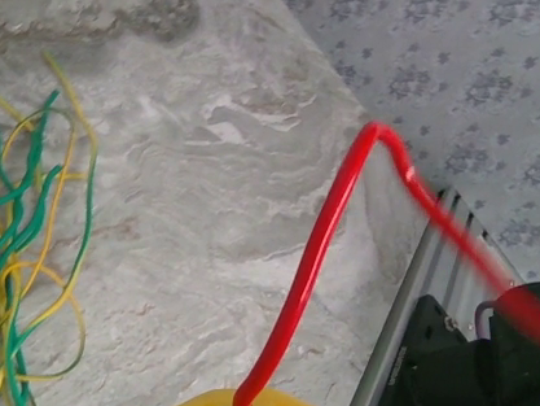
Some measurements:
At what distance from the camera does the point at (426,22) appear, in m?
0.580 meters

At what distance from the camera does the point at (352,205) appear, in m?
0.470 meters

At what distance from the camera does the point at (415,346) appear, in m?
0.421 meters

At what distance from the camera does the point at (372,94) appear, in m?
0.641 meters

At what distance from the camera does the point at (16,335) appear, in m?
0.207 meters

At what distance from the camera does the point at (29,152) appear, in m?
0.253 meters

